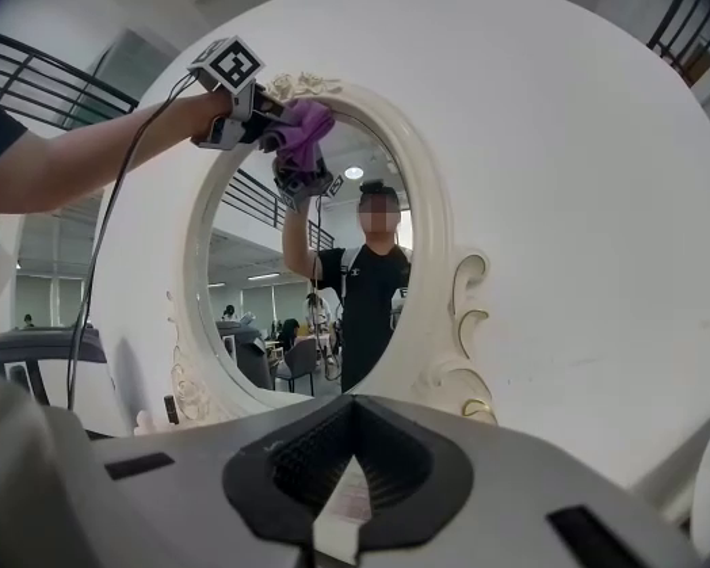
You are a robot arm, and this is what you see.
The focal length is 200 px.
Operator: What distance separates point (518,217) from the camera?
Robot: Maybe 20 centimetres.
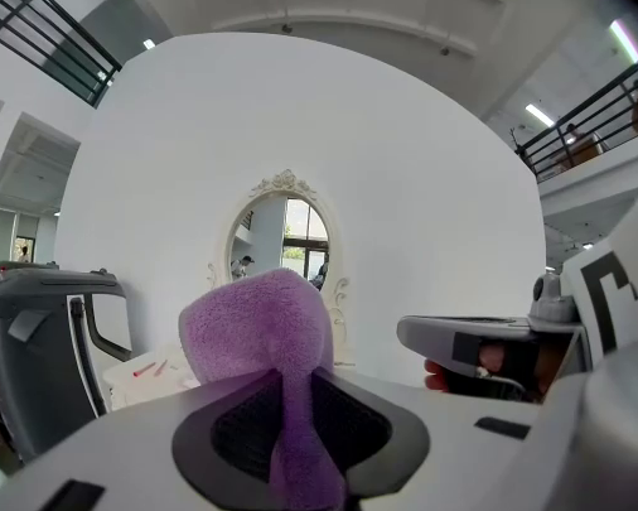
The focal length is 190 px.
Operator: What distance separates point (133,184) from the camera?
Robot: Maybe 81 centimetres.
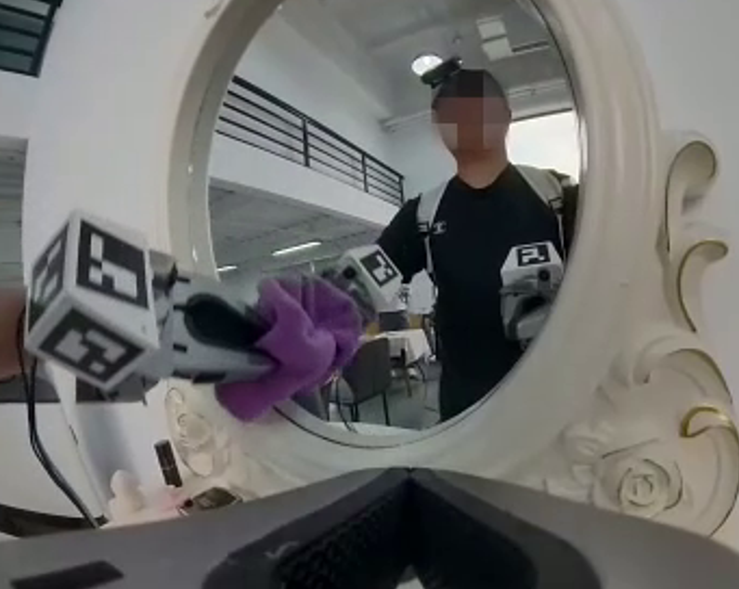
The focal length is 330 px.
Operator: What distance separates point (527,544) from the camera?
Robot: Maybe 5 centimetres.
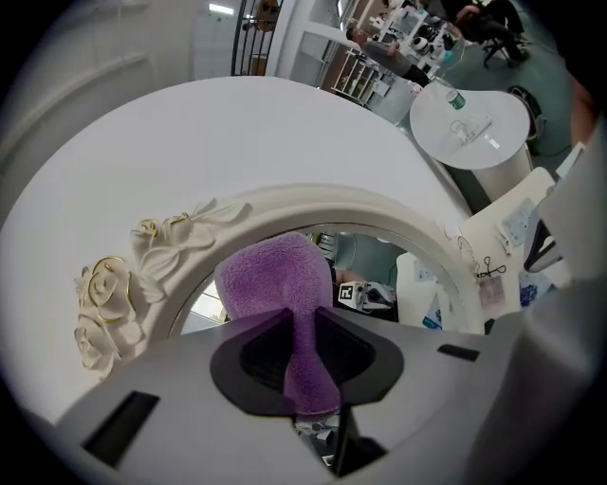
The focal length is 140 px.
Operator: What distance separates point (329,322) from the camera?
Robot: Maybe 8 centimetres.
